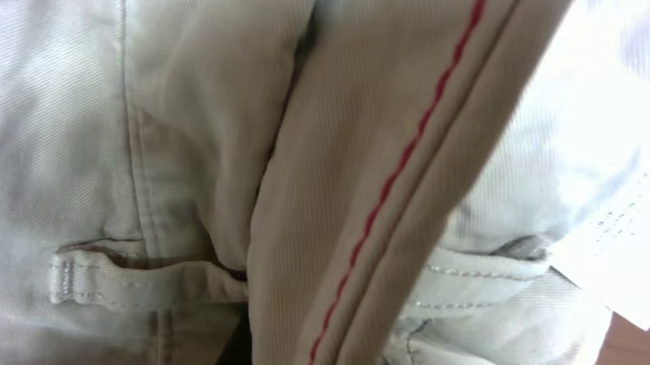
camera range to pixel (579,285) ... 0.109m.
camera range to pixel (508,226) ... 0.099m.
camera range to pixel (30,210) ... 0.099m.
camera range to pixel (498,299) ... 0.100m.
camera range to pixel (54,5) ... 0.084m.
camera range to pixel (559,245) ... 0.108m.
